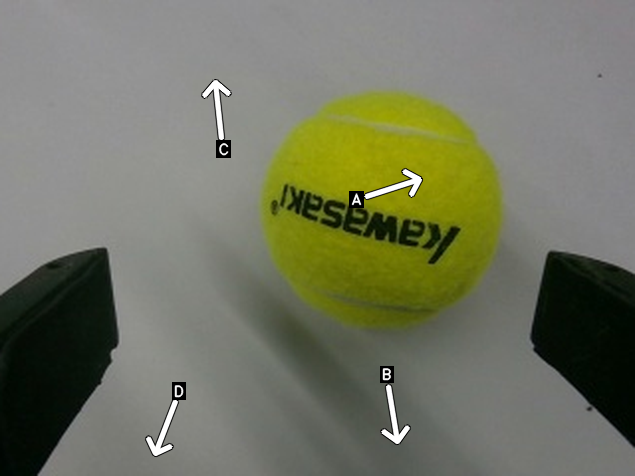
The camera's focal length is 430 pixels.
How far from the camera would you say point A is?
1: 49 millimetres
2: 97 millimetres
2
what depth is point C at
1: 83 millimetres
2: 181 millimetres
2
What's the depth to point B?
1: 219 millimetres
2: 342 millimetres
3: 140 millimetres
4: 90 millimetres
3
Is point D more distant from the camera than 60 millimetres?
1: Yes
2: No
1
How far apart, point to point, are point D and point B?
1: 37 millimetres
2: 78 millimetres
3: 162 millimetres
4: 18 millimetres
2
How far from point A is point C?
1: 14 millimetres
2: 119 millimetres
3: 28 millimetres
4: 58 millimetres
2
